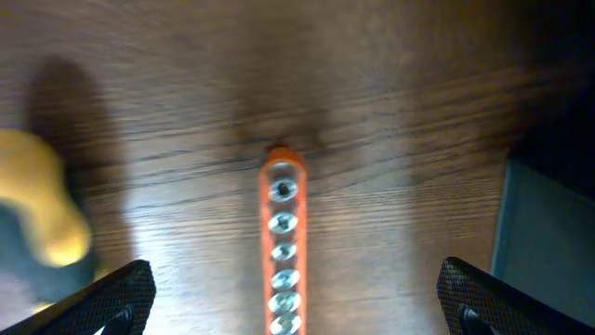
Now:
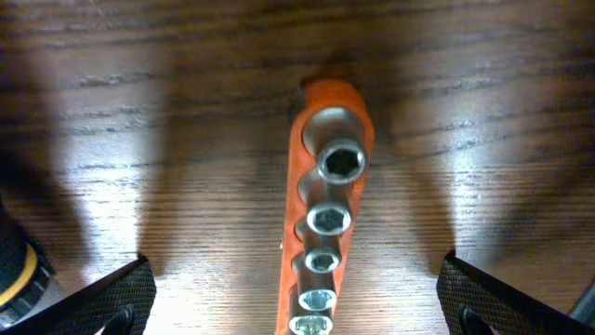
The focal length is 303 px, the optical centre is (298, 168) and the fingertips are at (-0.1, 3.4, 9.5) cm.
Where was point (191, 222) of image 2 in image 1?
[204, 240]
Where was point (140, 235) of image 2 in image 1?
[169, 253]
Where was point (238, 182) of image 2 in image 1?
[234, 210]
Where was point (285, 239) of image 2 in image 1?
[265, 244]
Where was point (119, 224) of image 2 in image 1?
[156, 245]
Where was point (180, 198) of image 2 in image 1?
[198, 224]
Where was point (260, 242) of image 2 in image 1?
[251, 252]
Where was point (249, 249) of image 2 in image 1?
[244, 259]
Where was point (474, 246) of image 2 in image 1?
[396, 246]
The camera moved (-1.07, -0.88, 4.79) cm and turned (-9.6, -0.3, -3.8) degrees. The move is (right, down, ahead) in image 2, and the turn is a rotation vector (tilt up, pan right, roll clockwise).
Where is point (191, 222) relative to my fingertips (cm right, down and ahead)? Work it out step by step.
Match in image 1: (204, 240)
Lens distortion: small
With the camera's turn undone = (204, 240) rotated by (9.6, 0.3, 3.8) degrees = (205, 182)
Parallax in y = 182 − 222 = -40 px
Pixels from centre = 182 − 168 = 14 px
Depth = (focal length × move down − pixels from centre × move ahead) ÷ parallax = (303 × (-0.88) − 14 × 4.79) ÷ (-40) = (-266.64 − 67.06) ÷ (-40) = -333.7 ÷ (-40) = 8.3 cm
Right of the camera = (x − centre x) × depth ÷ focal length = (191 − 298) × 8.3 ÷ 303 = -2.9 cm
Down from the camera = (y − centre y) × depth ÷ focal length = (222 − 168) × 8.3 ÷ 303 = 1.5 cm
From the fingertips = (right, down, depth) − fingertips = (-2.9, 1.5, 8.3) − (-0.1, 3.4, 9.5) = (-2.8, -1.9, -1.2) cm
Would the fingertips close on that exact spot? no
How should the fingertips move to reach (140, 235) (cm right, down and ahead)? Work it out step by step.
Match in image 1: (169, 253)
Lens distortion: small
With the camera's turn undone = (169, 253) rotated by (9.6, 0.3, 3.8) degrees = (171, 192)
Parallax in y = 192 − 235 = -43 px
Pixels from centre = 192 − 168 = 24 px
Depth = (focal length × move down − pixels from centre × move ahead) ÷ parallax = (303 × (-0.88) − 24 × 4.79) ÷ (-43) = (-266.64 − 114.96) ÷ (-43) = -381.6 ÷ (-43) = 8.9 cm
Right of the camera = (x − centre x) × depth ÷ focal length = (140 − 298) × 8.9 ÷ 303 = -4.6 cm
Down from the camera = (y − centre y) × depth ÷ focal length = (235 − 168) × 8.9 ÷ 303 = 2.0 cm
From the fingertips = (right, down, depth) − fingertips = (-4.6, 2.0, 8.9) − (-0.1, 3.4, 9.5) = (-4.5, -1.4, -0.6) cm
Would the fingertips close on that exact spot? maybe
